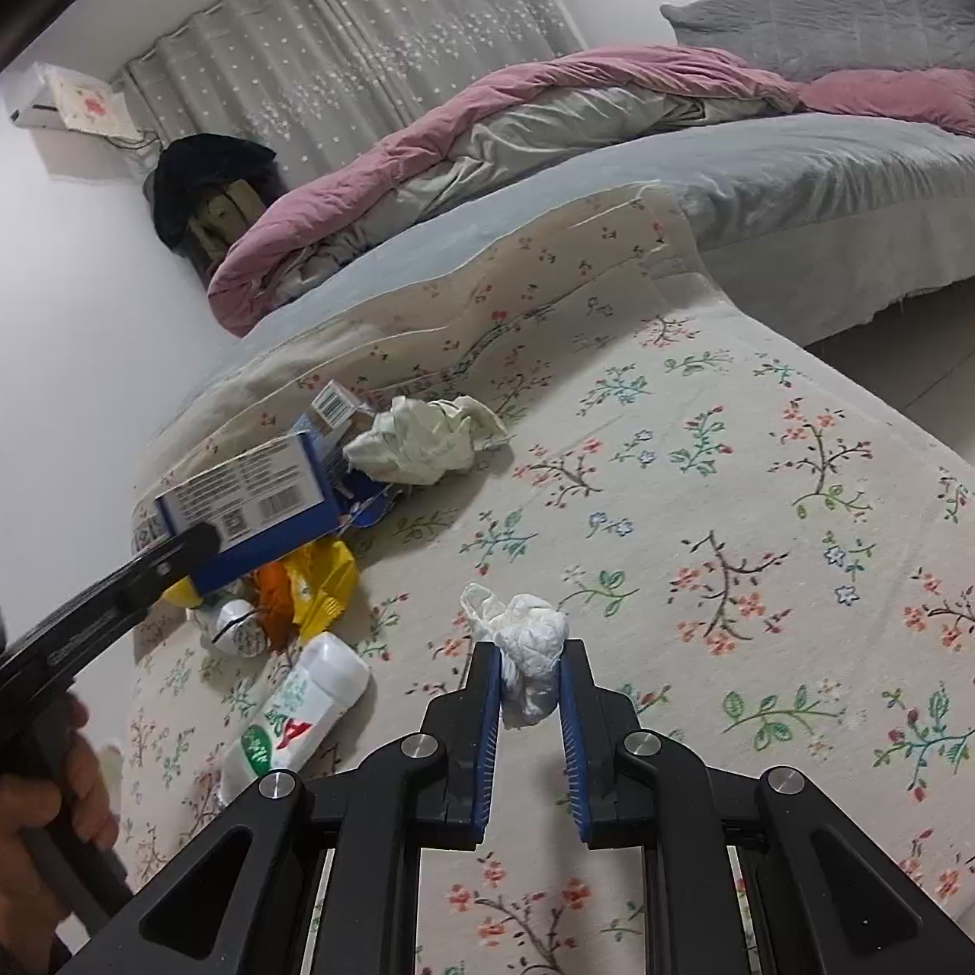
Need depth of the white bottle from the camera. Report lengths in inches. Answer: approx. 7.7 inches
When you look at this picture and think about how far things are from the camera, which would you say is nearer, the floral cloth at (795,583) or the white tissue at (414,442)? Answer: the floral cloth
Estimate the actual length of the white tissue at (414,442). Report lengths in inches. Answer: approx. 3.8 inches
In three-dimensional space, how far apart are the white bottle at (329,675) and the white tissue at (414,442) (inches)? Answer: approx. 5.2 inches
